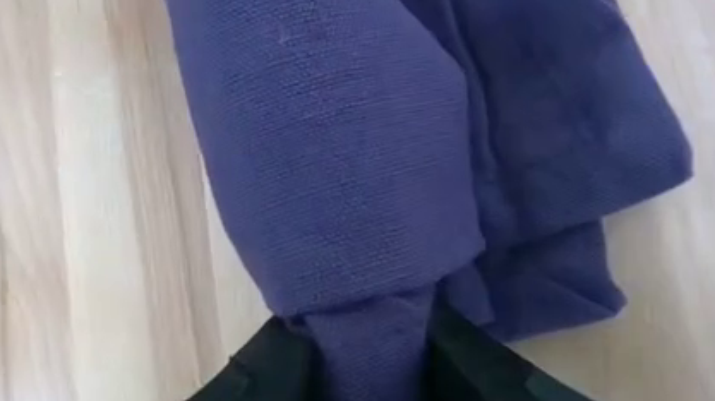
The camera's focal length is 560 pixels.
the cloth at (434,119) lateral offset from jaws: 10 millimetres to the right
